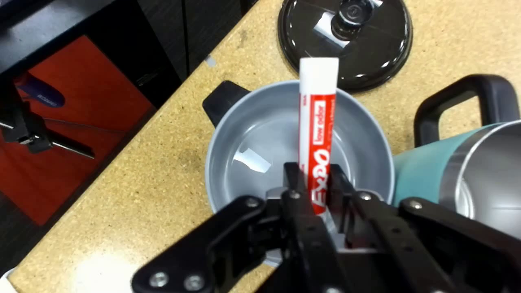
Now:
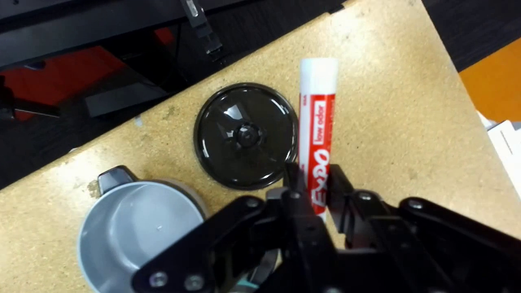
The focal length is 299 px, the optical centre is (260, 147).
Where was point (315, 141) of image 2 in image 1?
moved
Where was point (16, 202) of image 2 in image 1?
[93, 216]
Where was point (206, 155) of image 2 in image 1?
hidden
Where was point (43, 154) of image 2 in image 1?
hidden
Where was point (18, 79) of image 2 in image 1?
[27, 184]
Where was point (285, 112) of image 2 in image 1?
out of view
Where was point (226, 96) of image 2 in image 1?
out of view
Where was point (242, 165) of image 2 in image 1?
[356, 60]
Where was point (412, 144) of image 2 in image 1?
out of view
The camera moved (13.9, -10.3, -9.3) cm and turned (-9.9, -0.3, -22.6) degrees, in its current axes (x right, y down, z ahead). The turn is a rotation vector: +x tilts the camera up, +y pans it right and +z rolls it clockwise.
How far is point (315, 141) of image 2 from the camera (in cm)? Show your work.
In image 1: it moved, so can't triangulate
Estimated depth ≈ 17.0 cm
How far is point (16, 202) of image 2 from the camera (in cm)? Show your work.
In image 1: (93, 216)
Lens distortion: small
With the camera's turn undone = (93, 216) rotated by (9.9, 0.3, 22.6) degrees = (92, 96)
Shift in y = 96 − 202 = -106 px
Pixels from centre = 96 − 147 = -51 px
Depth = (focal length × move down − pixels from centre × move ahead) ÷ shift = (299 × (-10.3) − (-51) × (-9.3)) ÷ (-106) = (-3079.7 − 474.3) ÷ (-106) = -3554 ÷ (-106) = 33.5 cm
